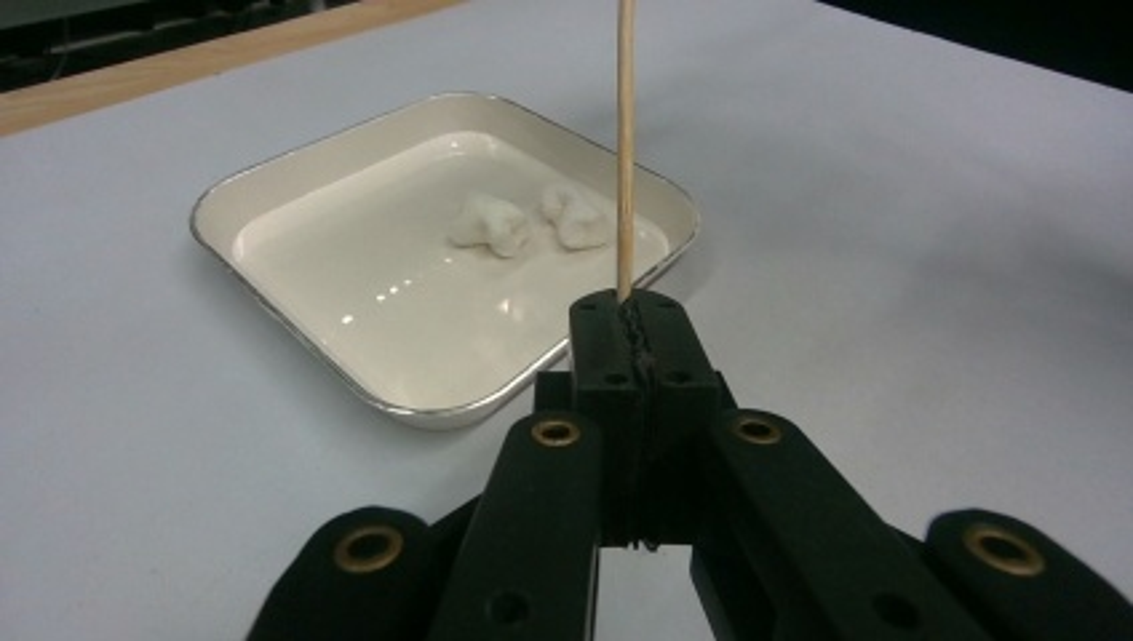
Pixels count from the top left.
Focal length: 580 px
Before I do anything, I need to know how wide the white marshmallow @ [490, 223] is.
Best guess: 2.8 centimetres.
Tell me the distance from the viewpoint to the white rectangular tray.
Depth: 20.3 centimetres.
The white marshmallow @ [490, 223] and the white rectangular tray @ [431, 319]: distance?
About 4.9 centimetres, straight-line.
